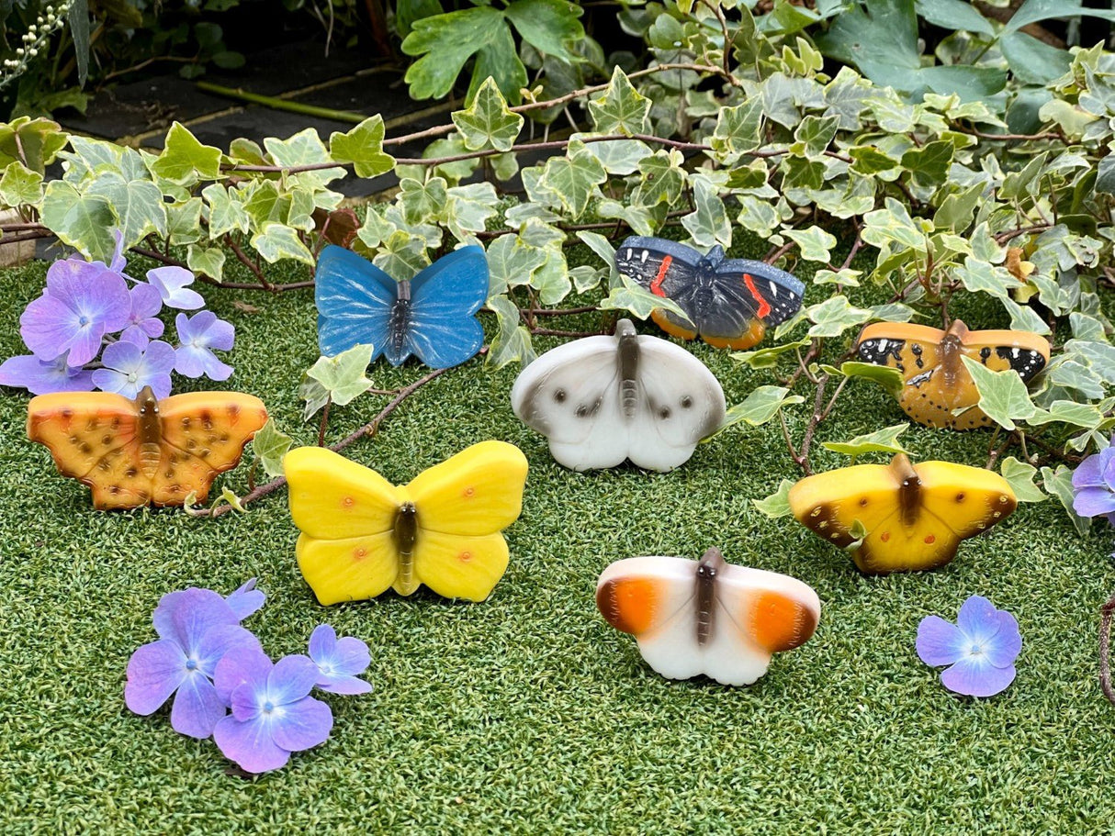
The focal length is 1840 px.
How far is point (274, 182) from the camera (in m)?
0.73
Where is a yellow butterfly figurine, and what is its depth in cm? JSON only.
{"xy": [404, 524], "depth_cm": 57.2}
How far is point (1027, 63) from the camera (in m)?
0.92
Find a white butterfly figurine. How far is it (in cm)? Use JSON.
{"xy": [706, 616], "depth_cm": 55.0}
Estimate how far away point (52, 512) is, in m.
0.63
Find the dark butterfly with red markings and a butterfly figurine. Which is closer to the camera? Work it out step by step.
Dark butterfly with red markings: pixel (712, 291), depth ≈ 72.7 cm
Butterfly figurine: pixel (145, 441), depth ≈ 61.5 cm
Compare the depths: 61.5 < 72.7
Closer: butterfly figurine
